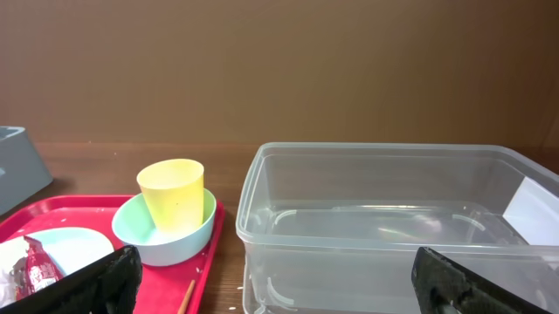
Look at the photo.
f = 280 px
Input: If I pad the canvas so the yellow cup ends up centred, which side needs the extra padding, right or left? Return JSON.
Output: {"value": "left"}
Input: Pushing it away from the image centre, which direction does the yellow cup go: right or left? Return JSON.
Output: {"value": "left"}
